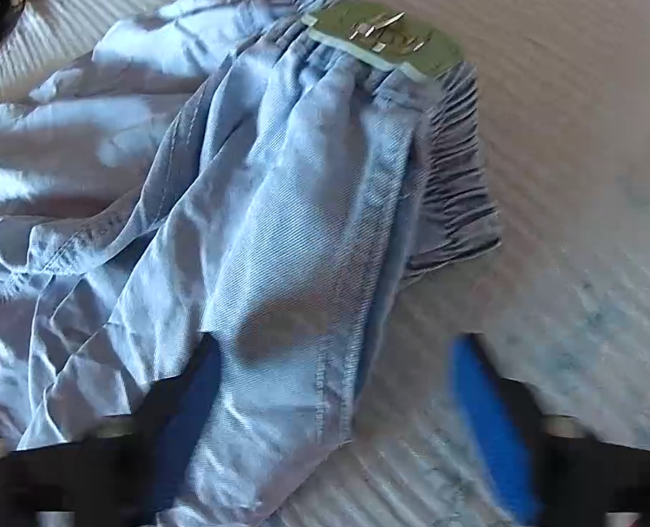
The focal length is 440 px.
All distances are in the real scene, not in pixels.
pixel <550, 301>–pixel <642, 446> distance:
0.069 m
pixel <616, 409> depth from viewpoint:
0.128 m
measured distance pixel <616, 409> to pixel <575, 355>:
0.027 m
pixel <575, 355> camera depth:
0.139 m
